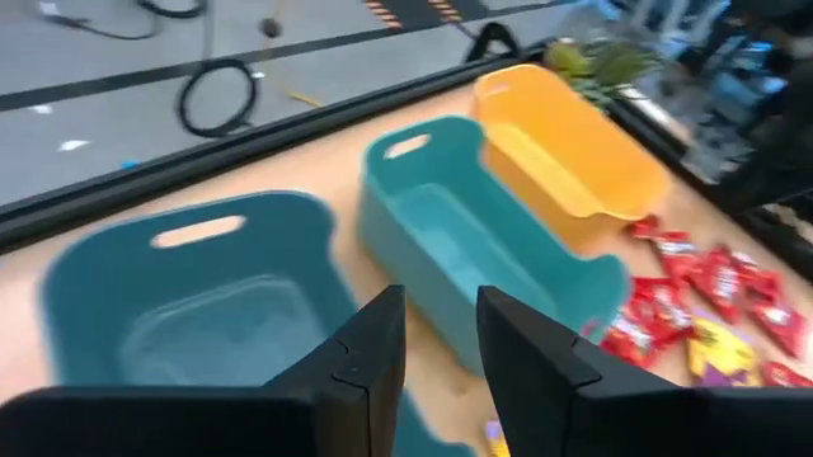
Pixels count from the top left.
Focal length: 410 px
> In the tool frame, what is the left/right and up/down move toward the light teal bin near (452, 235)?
right 2.8 cm, down 7.6 cm
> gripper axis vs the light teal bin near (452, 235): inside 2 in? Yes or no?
no
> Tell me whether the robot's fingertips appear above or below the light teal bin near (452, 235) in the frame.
below
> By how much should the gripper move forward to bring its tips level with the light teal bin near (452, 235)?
roughly 25.8 cm
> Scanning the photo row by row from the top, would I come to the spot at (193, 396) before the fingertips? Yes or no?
no
